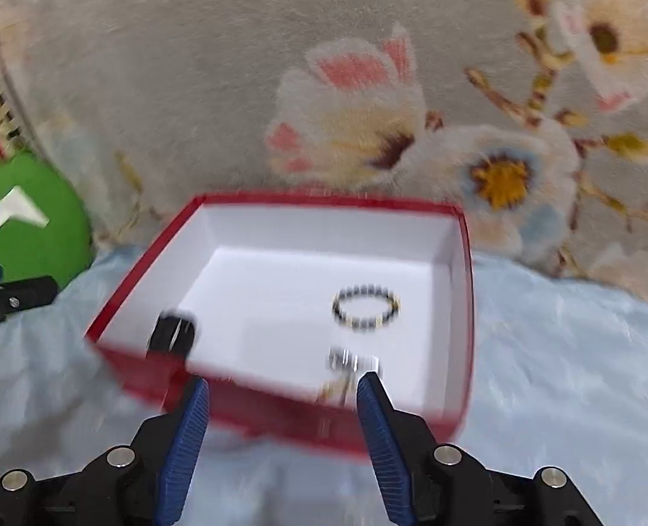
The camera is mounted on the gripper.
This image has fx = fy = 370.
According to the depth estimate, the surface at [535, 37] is 253 mm from the camera.
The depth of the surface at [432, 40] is 289 mm.
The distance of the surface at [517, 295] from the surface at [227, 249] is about 379 mm.
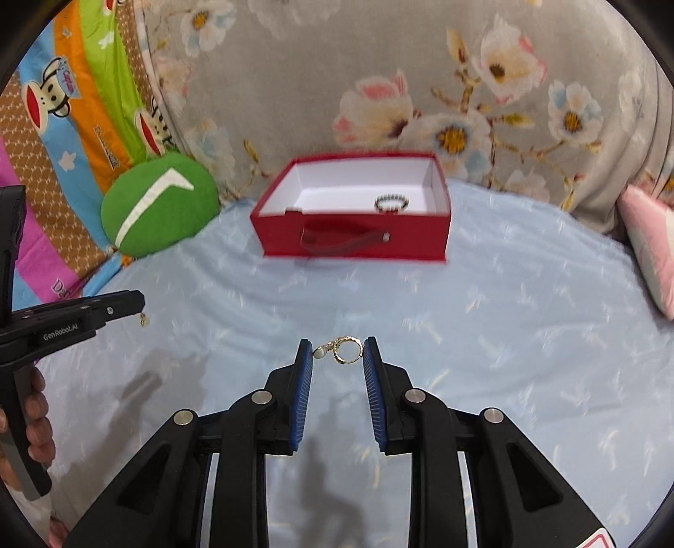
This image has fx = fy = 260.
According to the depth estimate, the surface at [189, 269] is 466 mm from the camera.
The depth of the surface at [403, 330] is 299 mm.
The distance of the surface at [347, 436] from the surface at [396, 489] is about 67 mm.
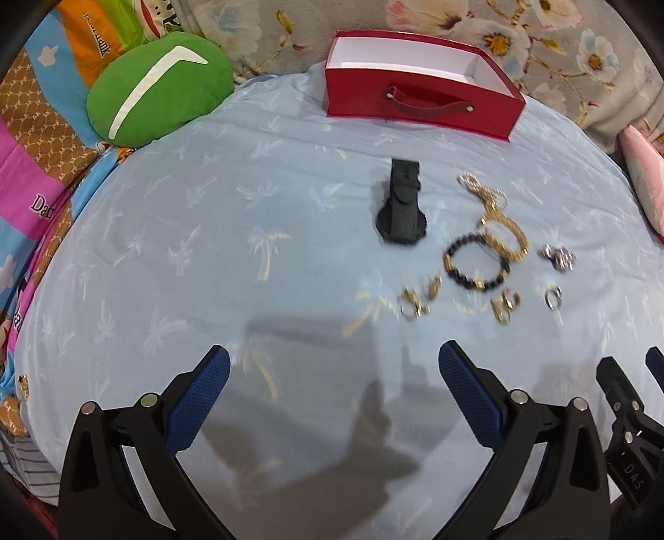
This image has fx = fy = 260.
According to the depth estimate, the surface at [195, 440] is 129 mm from the camera.
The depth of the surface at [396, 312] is 178 mm.
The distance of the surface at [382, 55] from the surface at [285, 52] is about 224 mm.
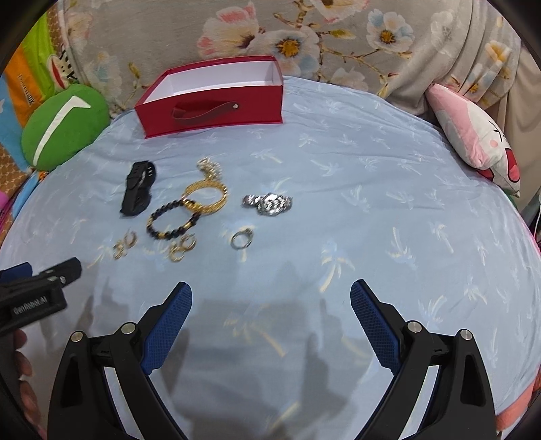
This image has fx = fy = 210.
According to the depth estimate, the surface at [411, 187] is 283 mm from the camera.
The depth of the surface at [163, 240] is 209 mm.
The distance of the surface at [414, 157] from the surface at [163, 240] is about 476 mm.
